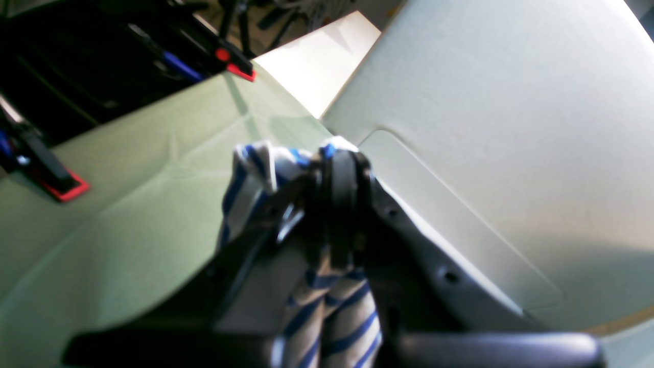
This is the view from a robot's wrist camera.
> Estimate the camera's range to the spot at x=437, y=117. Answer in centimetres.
around 50.2 cm
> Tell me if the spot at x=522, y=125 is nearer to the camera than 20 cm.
no
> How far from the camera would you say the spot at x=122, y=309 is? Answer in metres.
around 0.277 m
